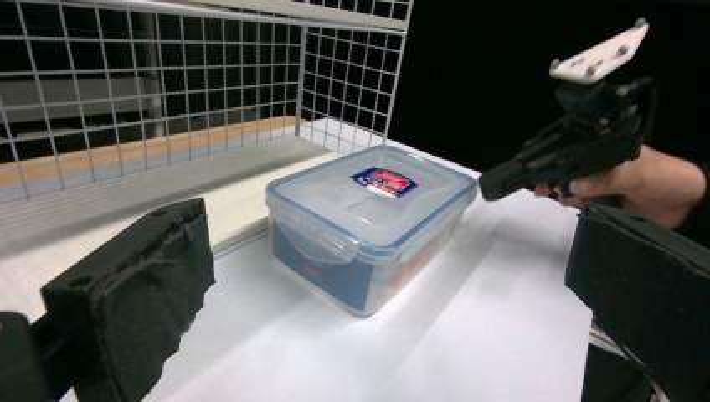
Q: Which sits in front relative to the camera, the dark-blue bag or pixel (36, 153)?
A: Can't see any dark-blue bag
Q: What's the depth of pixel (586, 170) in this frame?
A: 30.1 cm
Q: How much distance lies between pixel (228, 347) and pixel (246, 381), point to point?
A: 2.8 cm
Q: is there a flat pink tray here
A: No
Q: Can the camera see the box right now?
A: Yes
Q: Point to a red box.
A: No red box in view
